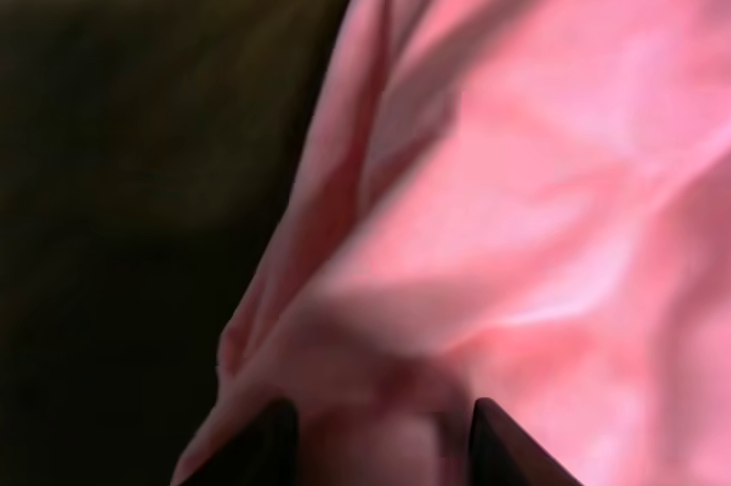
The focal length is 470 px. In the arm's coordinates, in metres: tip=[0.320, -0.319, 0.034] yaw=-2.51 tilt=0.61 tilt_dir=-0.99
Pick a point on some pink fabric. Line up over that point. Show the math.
Pink fabric: pixel (547, 252)
Going straight down, the gripper lands at: (368, 416)
Gap right in the picture ≈ 0.049 m
Gap up in the picture ≈ 0.040 m
Picture right, in the arm's axes = (cos(yaw), sin(yaw)) = (cos(-2.51), sin(-2.51)) = (-0.807, -0.590)
Picture up, in the arm's axes = (-sin(yaw), cos(yaw)) = (0.590, -0.807)
Move = gap right × picture right + gap up × picture up = 0.049 × (-0.807, -0.590) + 0.040 × (0.590, -0.807) = (-0.016, -0.061) m
Target = tip + move = (0.320, -0.319) + (-0.016, -0.061) = (0.304, -0.380) m
Length of the move = √((-0.016)² + (-0.061)²) = 0.063 m
Lined up already (within 0.02 m)? 0.063 ≥ 0.02, so no
